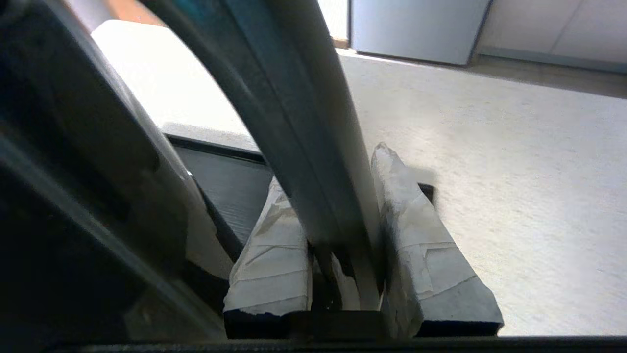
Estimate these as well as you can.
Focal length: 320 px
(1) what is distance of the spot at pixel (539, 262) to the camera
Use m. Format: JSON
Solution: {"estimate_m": 0.3}
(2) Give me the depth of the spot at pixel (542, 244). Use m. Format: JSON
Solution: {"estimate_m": 0.3}
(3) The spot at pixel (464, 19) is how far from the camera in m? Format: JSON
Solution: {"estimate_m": 1.4}
